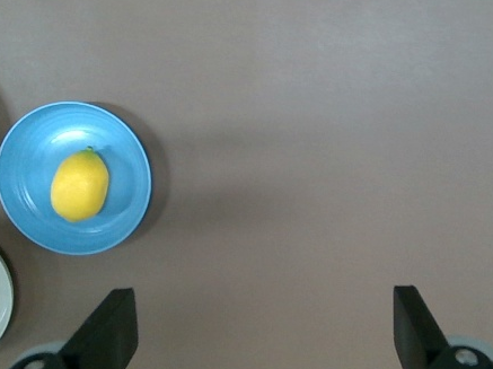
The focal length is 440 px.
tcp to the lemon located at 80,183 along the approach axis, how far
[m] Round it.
0.35 m

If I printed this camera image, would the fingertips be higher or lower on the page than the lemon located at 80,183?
lower

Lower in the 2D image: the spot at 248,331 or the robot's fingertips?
the spot at 248,331

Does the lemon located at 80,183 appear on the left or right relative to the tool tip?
left

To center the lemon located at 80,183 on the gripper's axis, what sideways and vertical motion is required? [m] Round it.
0.24 m left, 0.04 m down

